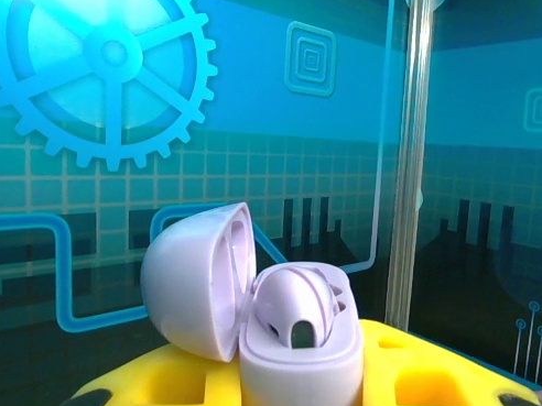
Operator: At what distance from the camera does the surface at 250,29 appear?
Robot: approximately 648 millimetres
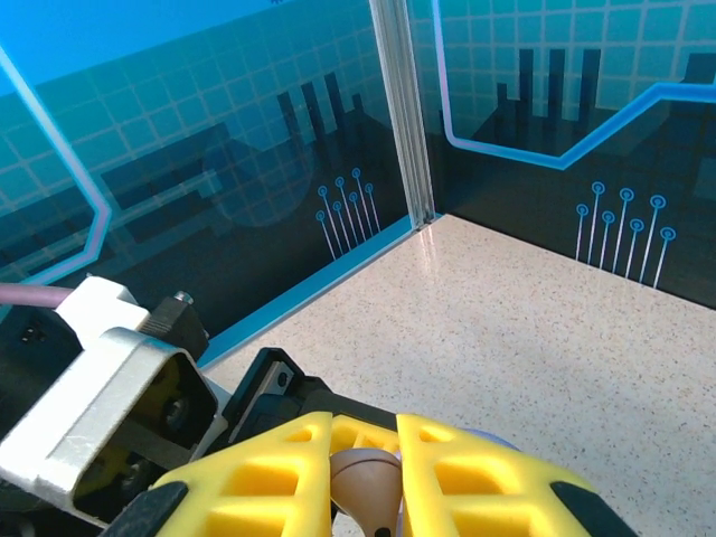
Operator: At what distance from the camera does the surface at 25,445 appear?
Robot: approximately 94 millimetres
